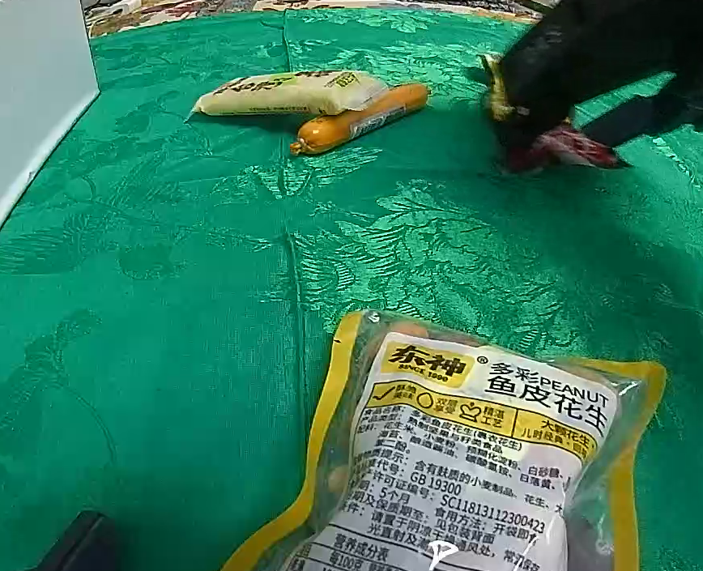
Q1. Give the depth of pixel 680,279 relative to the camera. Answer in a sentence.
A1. The range from the camera to pixel 680,279 is 179 millimetres.

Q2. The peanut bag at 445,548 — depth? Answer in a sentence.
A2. Relative to the camera, the peanut bag at 445,548 sits at a depth of 78 millimetres.

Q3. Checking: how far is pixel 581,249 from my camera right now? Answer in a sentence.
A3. The picture puts pixel 581,249 at a depth of 186 millimetres.

